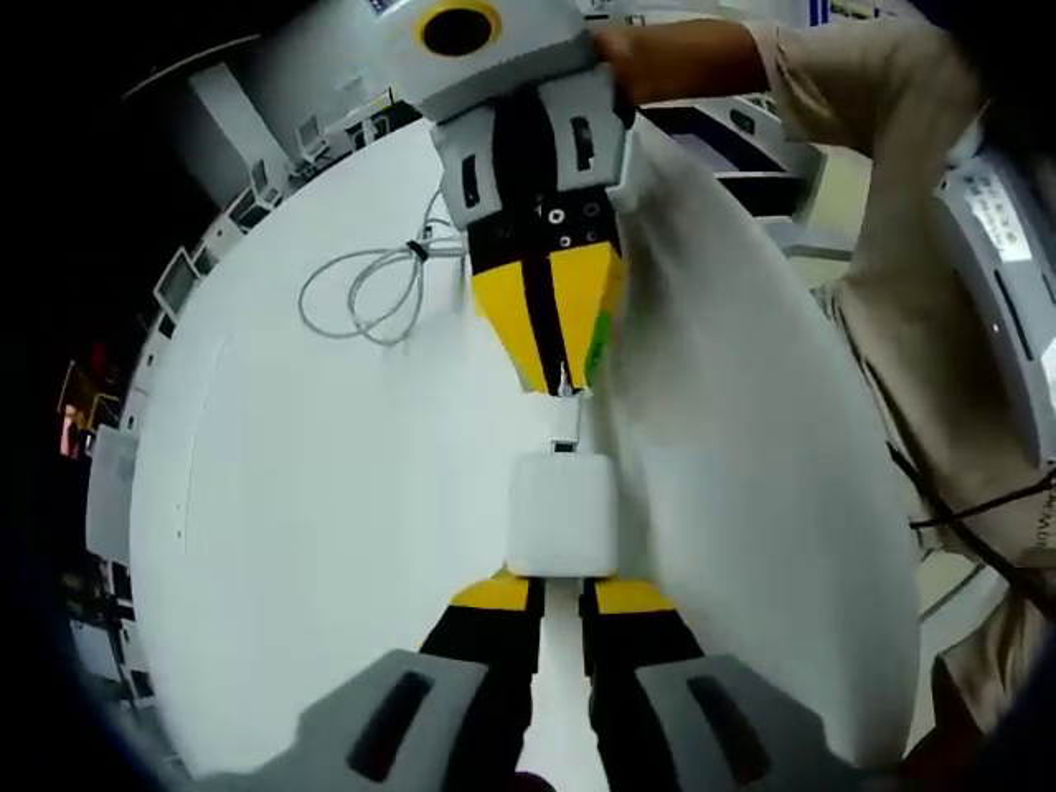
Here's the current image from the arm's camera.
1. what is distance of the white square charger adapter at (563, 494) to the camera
Approximately 103 millimeters.
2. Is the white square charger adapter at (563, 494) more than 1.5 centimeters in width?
Yes.
